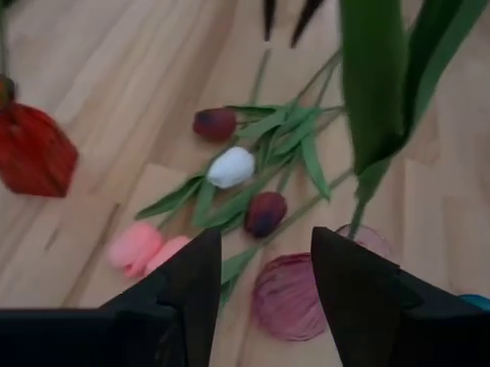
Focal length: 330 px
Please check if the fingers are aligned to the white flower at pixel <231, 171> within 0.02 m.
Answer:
no
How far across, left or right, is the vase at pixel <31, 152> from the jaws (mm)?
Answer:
left by 176
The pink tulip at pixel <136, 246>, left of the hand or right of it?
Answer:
left
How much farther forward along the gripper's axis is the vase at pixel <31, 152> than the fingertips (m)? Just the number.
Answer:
0.158
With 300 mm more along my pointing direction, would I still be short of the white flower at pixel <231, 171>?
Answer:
no
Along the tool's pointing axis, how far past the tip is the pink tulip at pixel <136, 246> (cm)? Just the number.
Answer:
15.0
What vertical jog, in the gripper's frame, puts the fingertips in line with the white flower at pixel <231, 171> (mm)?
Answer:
down by 38
